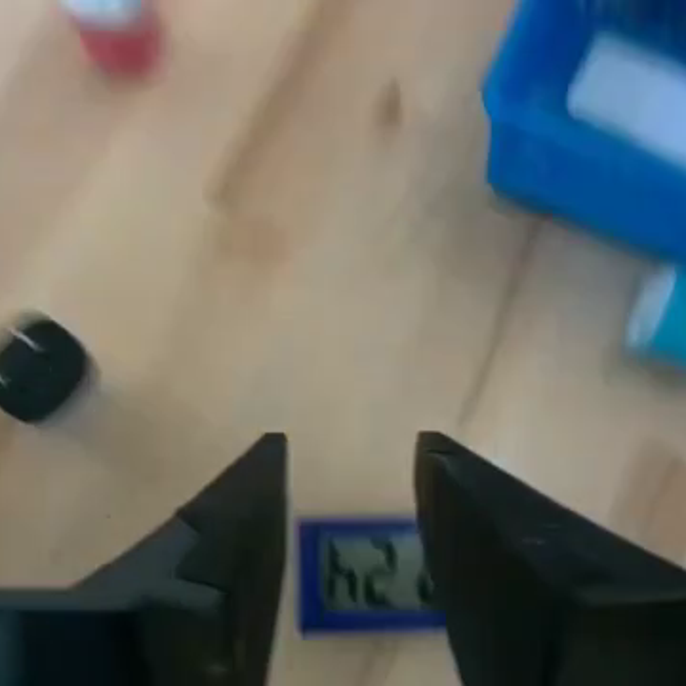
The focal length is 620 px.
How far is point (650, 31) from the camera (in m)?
0.25
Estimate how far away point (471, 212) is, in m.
0.24
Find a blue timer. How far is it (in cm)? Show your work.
Position in the image: (374, 574)
Edge pixels: (364, 520), (371, 632)
Span in the image = √((371 - 364)² + (632 - 520)²) = 112 px
True span ≈ 3.5 cm
Depth = focal length × true span / span in the image = 620 × 3.5 / 112 = 19.4 cm
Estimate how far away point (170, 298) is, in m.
0.23
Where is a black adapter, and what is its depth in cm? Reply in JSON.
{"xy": [35, 366], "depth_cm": 18.6}
